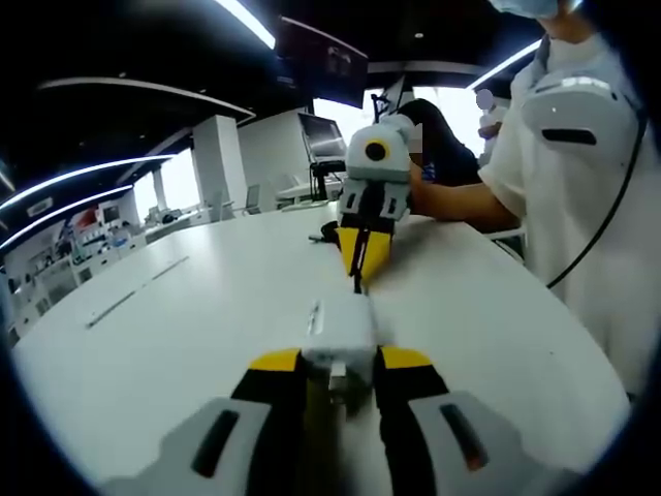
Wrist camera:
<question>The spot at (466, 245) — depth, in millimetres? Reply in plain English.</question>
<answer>Relative to the camera, the spot at (466, 245) sits at a depth of 249 mm.</answer>
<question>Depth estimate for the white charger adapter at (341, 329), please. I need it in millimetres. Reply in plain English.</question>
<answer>The range from the camera to the white charger adapter at (341, 329) is 101 mm.</answer>
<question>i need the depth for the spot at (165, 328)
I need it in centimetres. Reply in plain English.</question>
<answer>Seen from the camera, the spot at (165, 328) lies at a depth of 16.8 cm.</answer>
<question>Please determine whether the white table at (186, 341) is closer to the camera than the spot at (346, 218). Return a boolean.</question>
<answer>True</answer>
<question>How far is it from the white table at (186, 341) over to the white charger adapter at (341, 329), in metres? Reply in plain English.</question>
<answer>Measured point to point, the white table at (186, 341) and the white charger adapter at (341, 329) are 0.152 m apart.</answer>
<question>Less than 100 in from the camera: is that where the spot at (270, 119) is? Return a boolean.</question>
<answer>False</answer>
